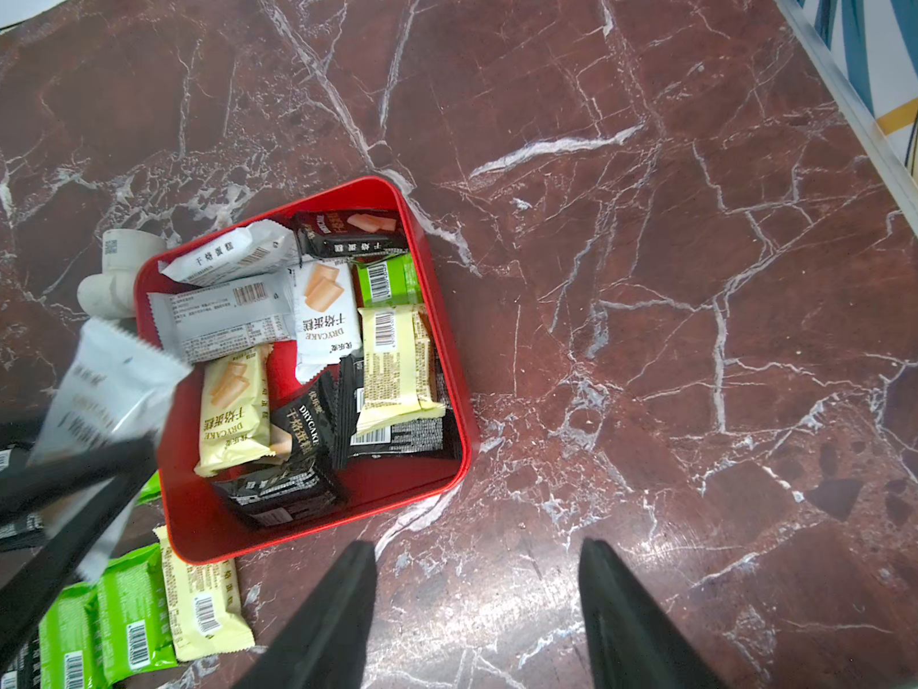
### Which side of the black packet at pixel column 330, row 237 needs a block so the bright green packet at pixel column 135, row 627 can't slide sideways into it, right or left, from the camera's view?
Left

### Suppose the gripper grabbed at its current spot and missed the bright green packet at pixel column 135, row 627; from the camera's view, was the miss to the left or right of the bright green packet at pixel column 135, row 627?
Right

